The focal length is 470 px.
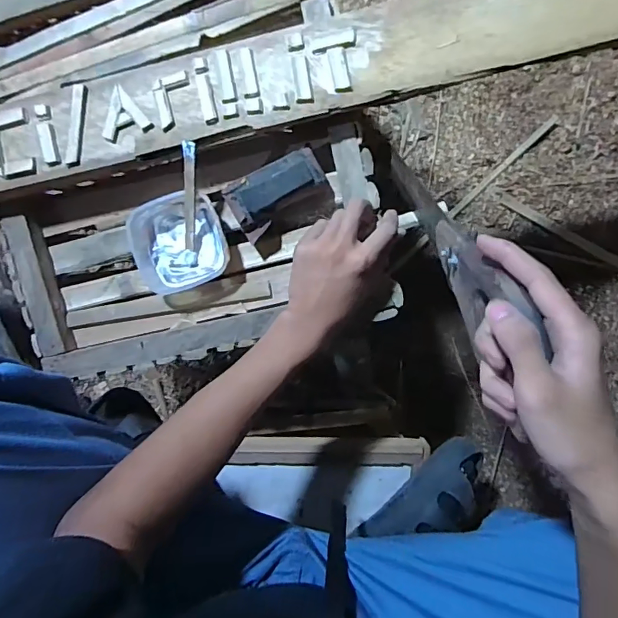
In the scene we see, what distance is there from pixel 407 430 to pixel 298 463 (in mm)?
324

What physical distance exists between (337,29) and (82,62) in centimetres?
25.4

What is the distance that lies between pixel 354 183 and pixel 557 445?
306mm

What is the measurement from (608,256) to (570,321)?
715 millimetres

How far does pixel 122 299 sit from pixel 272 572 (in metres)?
0.330

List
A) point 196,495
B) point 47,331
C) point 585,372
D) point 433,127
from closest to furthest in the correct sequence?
point 585,372
point 196,495
point 47,331
point 433,127

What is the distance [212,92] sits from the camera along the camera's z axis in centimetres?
43.8

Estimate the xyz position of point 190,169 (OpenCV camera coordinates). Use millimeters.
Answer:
(-114, -134, 449)

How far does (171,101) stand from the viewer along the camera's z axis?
1.454ft

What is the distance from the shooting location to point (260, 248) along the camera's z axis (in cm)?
50.6

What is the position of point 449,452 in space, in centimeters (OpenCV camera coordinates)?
(20.1, 20.5, 66.8)

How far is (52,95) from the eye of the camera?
46.1cm

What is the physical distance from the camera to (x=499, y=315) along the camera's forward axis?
0.917 feet

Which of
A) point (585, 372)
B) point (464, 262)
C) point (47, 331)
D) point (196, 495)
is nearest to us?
point (585, 372)

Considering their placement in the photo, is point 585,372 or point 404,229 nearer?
point 585,372

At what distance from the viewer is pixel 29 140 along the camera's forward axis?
1.505ft

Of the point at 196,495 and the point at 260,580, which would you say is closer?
the point at 196,495

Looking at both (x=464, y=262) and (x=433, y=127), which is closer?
(x=464, y=262)

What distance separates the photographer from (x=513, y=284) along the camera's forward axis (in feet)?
0.962

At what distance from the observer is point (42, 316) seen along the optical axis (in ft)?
1.670

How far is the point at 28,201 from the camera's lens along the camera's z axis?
51.7 cm

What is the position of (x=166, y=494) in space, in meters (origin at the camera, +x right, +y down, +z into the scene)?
(-0.106, 0.138, 0.348)

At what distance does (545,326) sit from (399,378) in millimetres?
650
